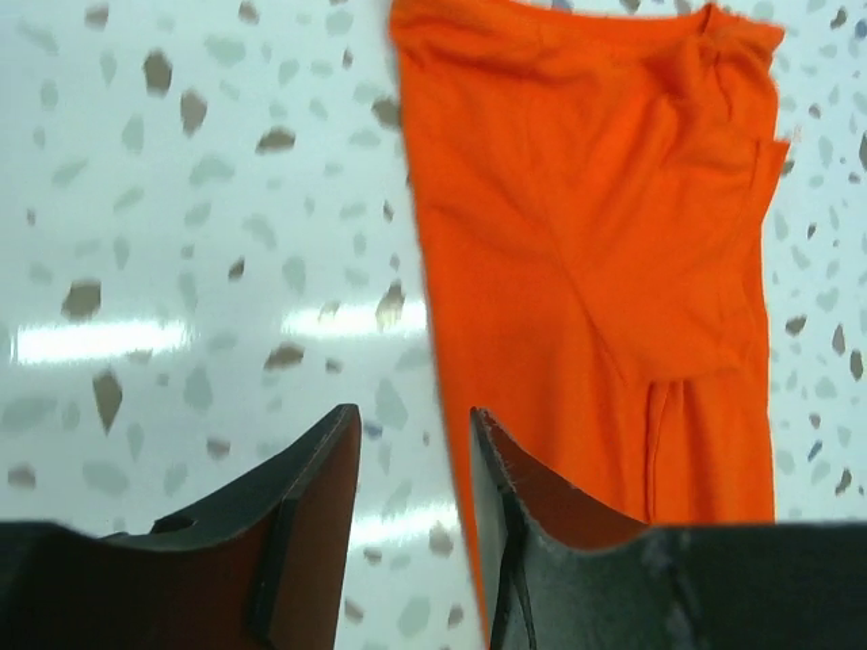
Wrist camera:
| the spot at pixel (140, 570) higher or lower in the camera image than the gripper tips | lower |
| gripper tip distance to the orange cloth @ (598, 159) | 22 centimetres |
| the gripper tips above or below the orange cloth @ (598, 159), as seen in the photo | below |
